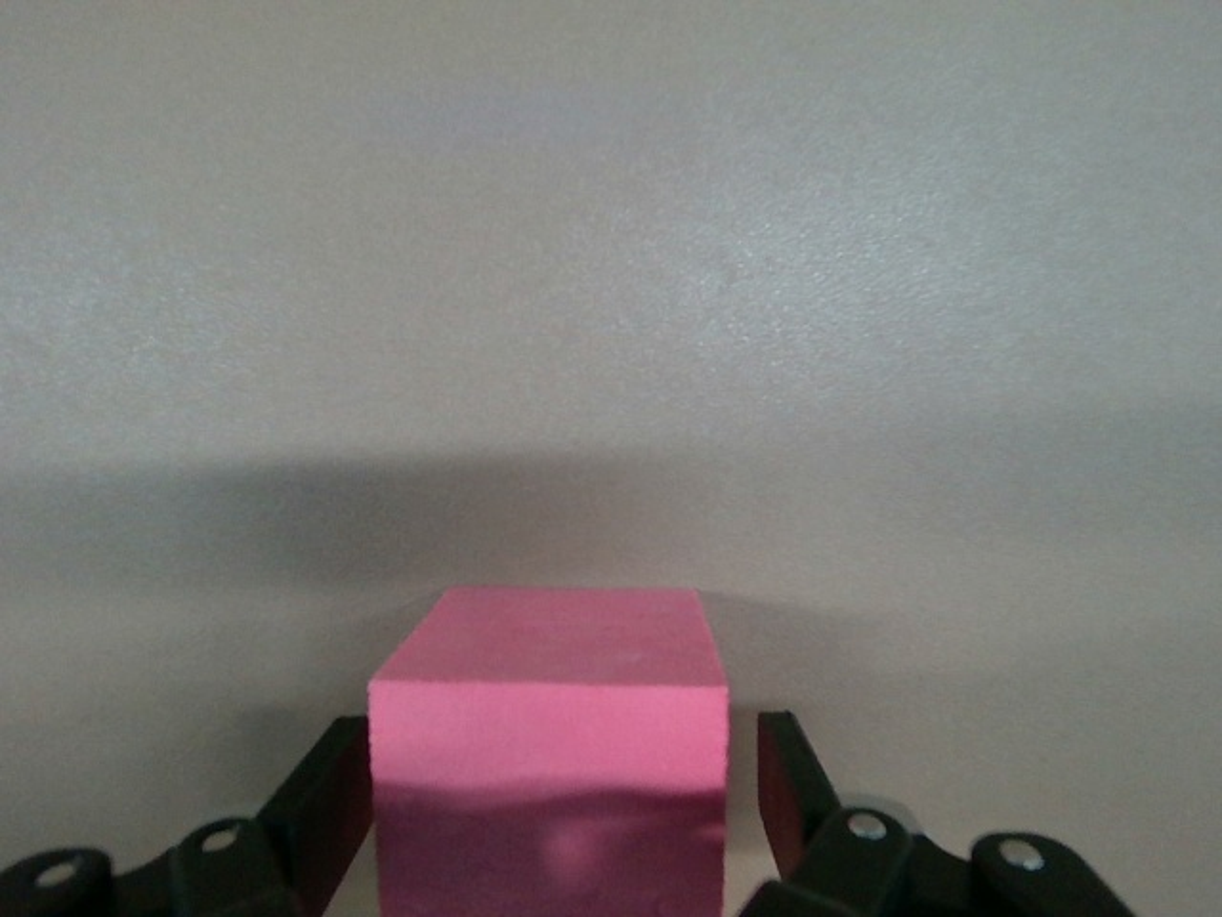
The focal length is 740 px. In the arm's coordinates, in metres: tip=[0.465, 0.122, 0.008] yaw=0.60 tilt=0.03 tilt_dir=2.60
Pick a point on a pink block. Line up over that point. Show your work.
Pink block: pixel (548, 725)
Where the gripper would land: (567, 730)
Error right in the image: about 0.001 m
Error up in the image: about 0.023 m
Image right, in the arm's axes = (cos(yaw), sin(yaw)) = (cos(0.60), sin(0.60)) = (0.825, 0.565)
Image up, in the arm's axes = (-sin(yaw), cos(yaw)) = (-0.565, 0.825)
Move = error right * image right + error up * image up = 0.001 * (0.825, 0.565) + 0.023 * (-0.565, 0.825) = (-0.012, 0.020) m
Target = tip + move = (0.465, 0.122) + (-0.012, 0.020) = (0.453, 0.142) m
Length of the move = sqrt((-0.012)^2 + 0.020^2) = 0.023 m
Lined up before moving (within 0.02 m)? 0.023 >= 0.02, so no
